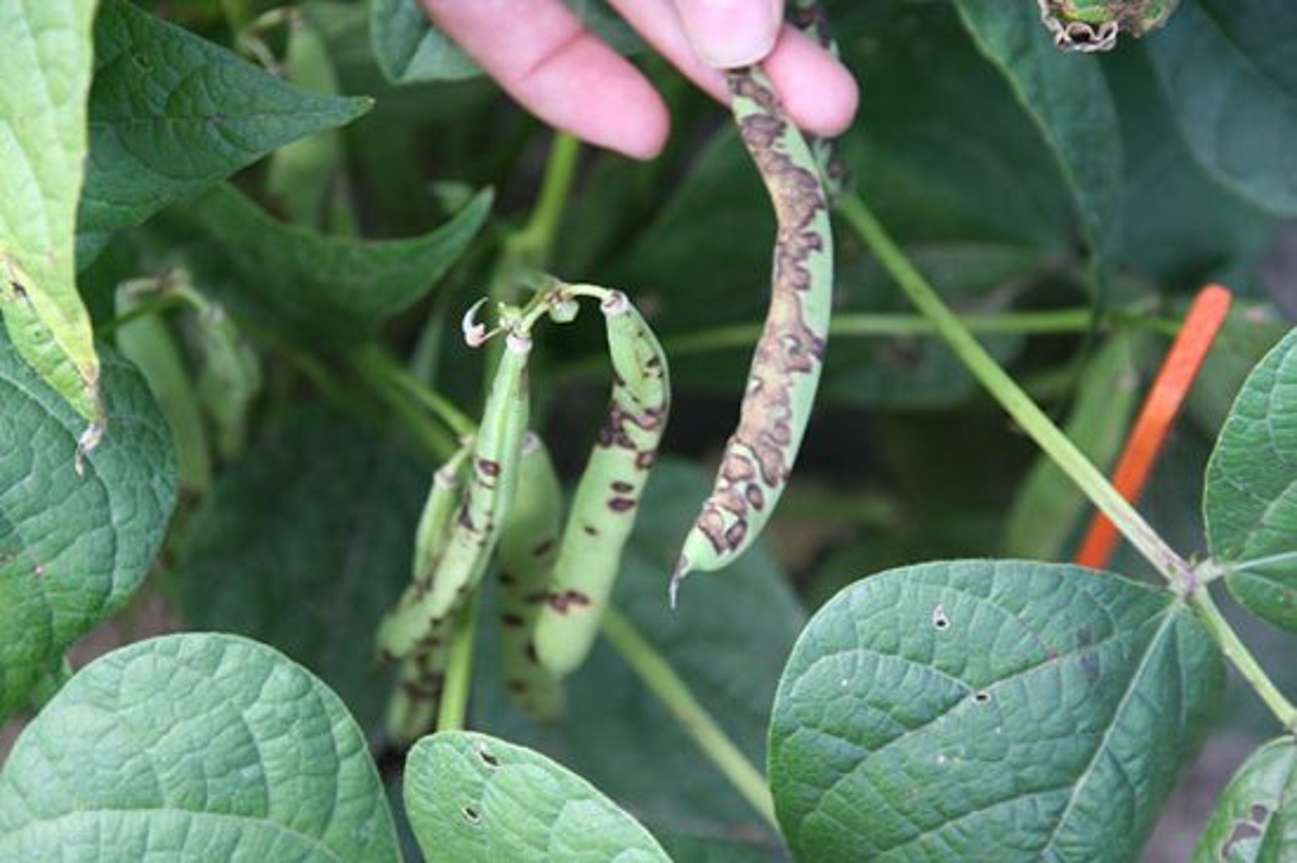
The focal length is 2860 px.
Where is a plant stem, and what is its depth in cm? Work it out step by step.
Position in the image: (1017, 399)
Opposite edges: (843, 201), (1192, 593)
Span in pixels = √((1192 - 843)² + (593 - 201)²) = 525 px
Physical span ≈ 9.9 cm
Depth = focal length · physical span / span in pixels = 2860 · 9.9 / 525 = 53.9 cm
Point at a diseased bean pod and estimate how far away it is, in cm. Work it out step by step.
Position in the image: (777, 343)
Opposite edges: (744, 550), (767, 78)
Span in pixels = √((767 - 744)² + (550 - 78)²) = 473 px
Physical span ≈ 8.4 cm
Depth = focal length · physical span / span in pixels = 2860 · 8.4 / 473 = 50.8 cm
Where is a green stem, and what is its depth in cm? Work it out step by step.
Position in the image: (892, 331)
Opposite edges: (562, 369), (1166, 321)
Span in pixels = √((1166 - 562)² + (369 - 321)²) = 606 px
Physical span ≈ 13.8 cm
Depth = focal length · physical span / span in pixels = 2860 · 13.8 / 606 = 65.1 cm
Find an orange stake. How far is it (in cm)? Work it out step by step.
Position in the image: (1159, 413)
Opposite edges: (1088, 564), (1220, 286)
Span in pixels = √((1220 - 1088)² + (564 - 286)²) = 308 px
Physical span ≈ 6.2 cm
Depth = focal length · physical span / span in pixels = 2860 · 6.2 / 308 = 57.6 cm
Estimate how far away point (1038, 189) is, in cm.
71.2
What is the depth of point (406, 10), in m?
0.554
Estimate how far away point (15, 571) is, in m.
0.502
